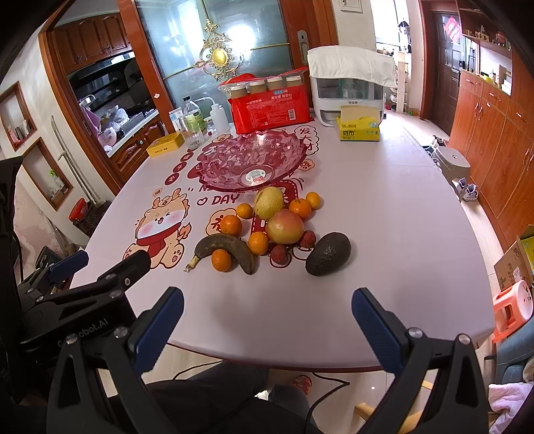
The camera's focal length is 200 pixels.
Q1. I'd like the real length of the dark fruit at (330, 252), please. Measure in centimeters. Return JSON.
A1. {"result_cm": 7.9}

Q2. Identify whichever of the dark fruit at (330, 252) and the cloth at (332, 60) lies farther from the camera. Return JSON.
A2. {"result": "cloth"}

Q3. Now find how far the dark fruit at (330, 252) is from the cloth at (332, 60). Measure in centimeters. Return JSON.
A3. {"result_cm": 58.8}

